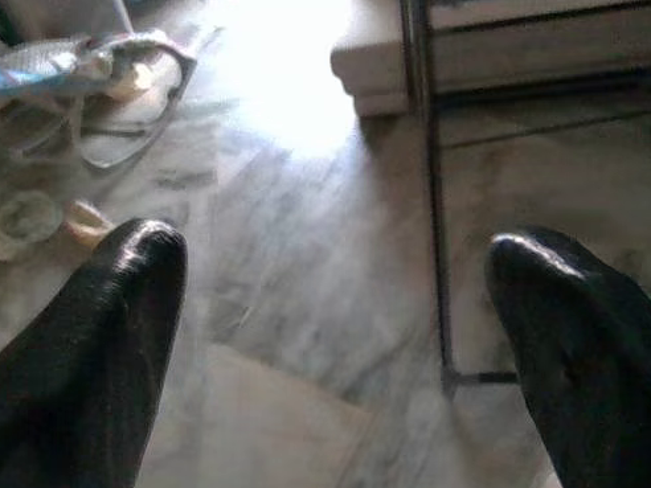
nearer item, the spot at [304, 411] vs the spot at [559, 195]: spot at [304, 411]
nearer item, the spot at [434, 459] vs the spot at [98, 195]: spot at [434, 459]
nearer item, the spot at [152, 363] vs the spot at [221, 381]: spot at [152, 363]
